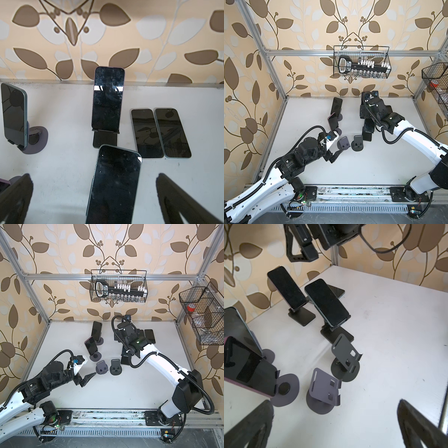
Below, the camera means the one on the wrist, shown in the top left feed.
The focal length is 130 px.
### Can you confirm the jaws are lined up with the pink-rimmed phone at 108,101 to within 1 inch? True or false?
False.

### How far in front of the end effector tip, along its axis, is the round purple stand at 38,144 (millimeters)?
That'd be 231 millimeters.

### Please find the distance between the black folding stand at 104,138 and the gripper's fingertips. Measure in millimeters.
285 millimeters.

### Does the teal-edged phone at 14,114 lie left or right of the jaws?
Hmm, left.

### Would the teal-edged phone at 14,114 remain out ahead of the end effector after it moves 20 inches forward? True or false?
False.

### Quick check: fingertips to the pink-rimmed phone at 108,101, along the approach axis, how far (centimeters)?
Roughly 21.8 centimeters ahead of the tips.

